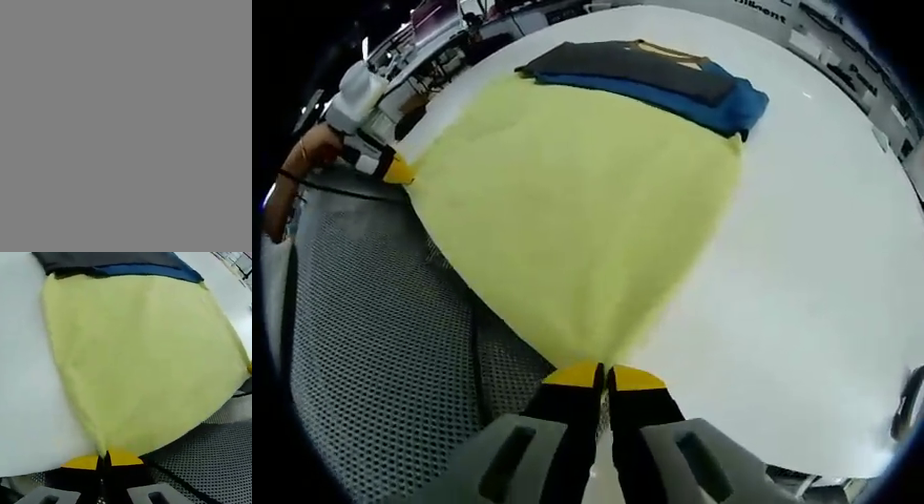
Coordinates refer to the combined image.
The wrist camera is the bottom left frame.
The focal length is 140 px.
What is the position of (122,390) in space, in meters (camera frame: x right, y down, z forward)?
(-0.003, 0.012, 0.136)

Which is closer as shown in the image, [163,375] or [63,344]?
[63,344]

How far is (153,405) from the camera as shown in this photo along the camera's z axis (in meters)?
0.144

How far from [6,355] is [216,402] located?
0.907ft

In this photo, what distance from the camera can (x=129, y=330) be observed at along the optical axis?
0.509 feet

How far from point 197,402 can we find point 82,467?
0.155m

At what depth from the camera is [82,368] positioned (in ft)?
0.424

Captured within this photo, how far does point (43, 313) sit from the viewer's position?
0.130 metres

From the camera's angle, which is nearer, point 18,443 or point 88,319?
point 18,443

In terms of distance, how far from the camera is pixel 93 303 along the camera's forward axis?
0.492 feet

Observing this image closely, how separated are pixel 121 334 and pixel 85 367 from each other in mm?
54

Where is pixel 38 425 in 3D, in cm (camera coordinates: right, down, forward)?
(-7.7, 4.2, 10.5)

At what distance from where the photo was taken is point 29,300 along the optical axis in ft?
0.422

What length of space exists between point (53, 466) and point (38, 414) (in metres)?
0.052

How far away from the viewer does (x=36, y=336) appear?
12.2 centimetres

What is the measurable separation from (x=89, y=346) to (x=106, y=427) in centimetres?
7.8

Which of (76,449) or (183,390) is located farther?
(183,390)

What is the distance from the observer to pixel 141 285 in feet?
0.605

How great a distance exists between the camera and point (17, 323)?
118mm

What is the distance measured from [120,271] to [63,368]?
172mm

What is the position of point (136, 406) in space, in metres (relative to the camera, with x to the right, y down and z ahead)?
(0.011, 0.027, 0.137)
